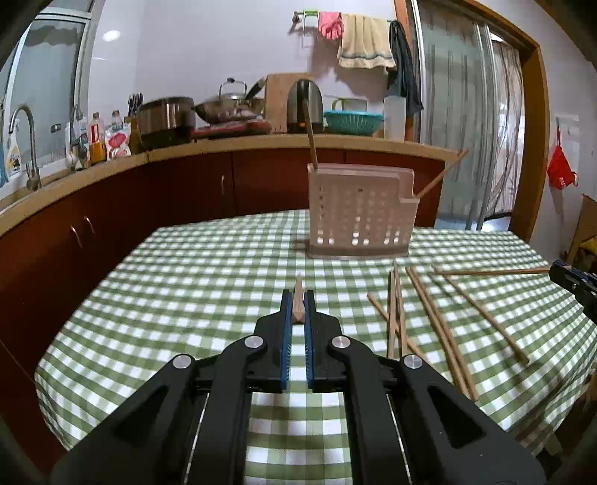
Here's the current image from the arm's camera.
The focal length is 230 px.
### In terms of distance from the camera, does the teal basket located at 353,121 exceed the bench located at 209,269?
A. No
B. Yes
B.

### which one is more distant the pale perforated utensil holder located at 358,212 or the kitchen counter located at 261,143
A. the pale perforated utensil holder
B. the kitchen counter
B.

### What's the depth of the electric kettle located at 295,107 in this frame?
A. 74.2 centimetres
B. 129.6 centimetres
A.

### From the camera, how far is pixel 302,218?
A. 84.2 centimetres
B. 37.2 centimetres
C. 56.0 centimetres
C.

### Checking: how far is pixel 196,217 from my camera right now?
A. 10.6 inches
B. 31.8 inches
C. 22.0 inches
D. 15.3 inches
B.

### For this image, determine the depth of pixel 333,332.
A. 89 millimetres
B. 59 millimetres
A.

